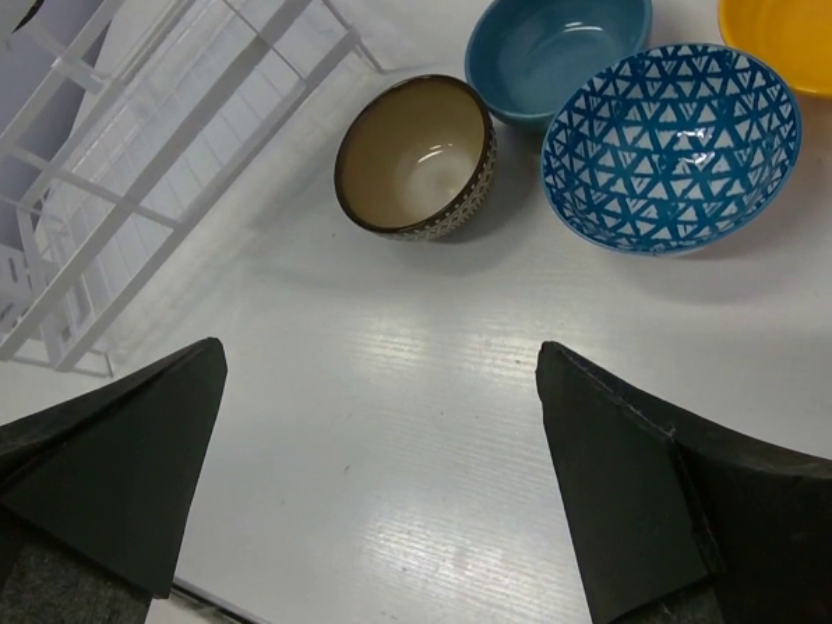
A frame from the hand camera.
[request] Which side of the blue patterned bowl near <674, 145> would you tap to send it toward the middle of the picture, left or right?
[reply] right
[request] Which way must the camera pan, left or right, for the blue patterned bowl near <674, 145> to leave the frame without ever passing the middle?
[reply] left
